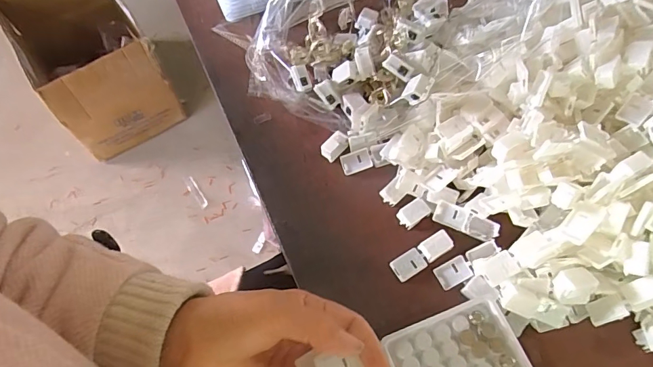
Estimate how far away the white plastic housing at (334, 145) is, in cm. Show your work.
Endpoints: (323, 157), (346, 135)
Real size ≈ 3.0 cm
Size in pixels = √((346 − 323)² + (157 − 135)²) = 32 px
Focal length ≈ 430 px
Depth = focal length × real size ÷ size in pixels = 430 × 3.0 ÷ 32 = 40.3 cm
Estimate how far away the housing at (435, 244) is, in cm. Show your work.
Endpoints: (422, 255), (449, 236)
Real size ≈ 2.8 cm
Size in pixels = √((449 − 422)² + (255 − 236)²) = 33 px
Depth = focal length × real size ÷ size in pixels = 430 × 2.8 ÷ 33 = 36.5 cm
